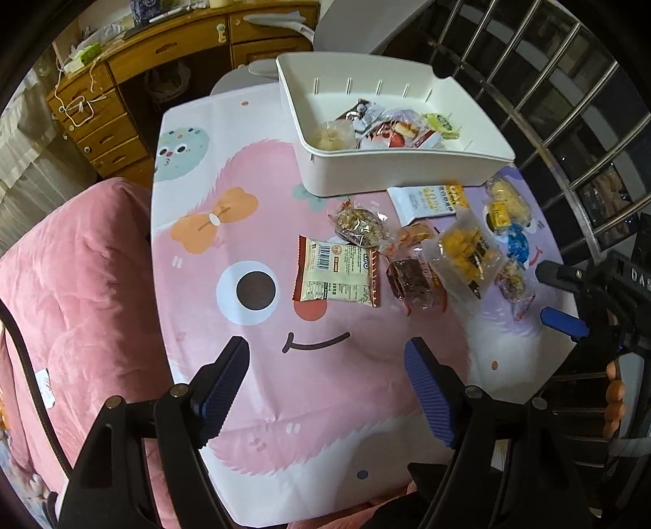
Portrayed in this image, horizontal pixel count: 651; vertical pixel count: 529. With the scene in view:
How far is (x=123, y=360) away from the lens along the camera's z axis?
33.9cm

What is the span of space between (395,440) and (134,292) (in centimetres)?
54.5

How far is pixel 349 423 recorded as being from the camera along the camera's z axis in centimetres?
22.4

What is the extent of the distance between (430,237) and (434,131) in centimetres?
15.2

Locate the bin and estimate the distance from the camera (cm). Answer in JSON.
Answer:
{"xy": [322, 171], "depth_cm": 23.6}

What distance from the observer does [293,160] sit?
0.999 feet

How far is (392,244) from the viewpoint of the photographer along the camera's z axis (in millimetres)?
255

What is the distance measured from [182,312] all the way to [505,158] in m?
0.449

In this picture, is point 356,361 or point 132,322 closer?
point 356,361

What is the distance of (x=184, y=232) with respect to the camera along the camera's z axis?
0.261 metres

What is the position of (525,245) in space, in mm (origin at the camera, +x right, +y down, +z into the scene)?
(304, -46, 285)

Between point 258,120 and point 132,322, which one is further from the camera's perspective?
point 132,322

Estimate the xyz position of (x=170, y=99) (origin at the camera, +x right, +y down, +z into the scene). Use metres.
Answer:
(-0.809, -0.932, 0.886)

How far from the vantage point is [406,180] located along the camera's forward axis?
0.933 feet

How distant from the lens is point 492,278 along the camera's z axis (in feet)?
0.819

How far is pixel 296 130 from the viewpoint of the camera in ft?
0.774

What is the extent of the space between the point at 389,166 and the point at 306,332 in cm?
19.6

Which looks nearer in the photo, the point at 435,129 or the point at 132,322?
the point at 435,129
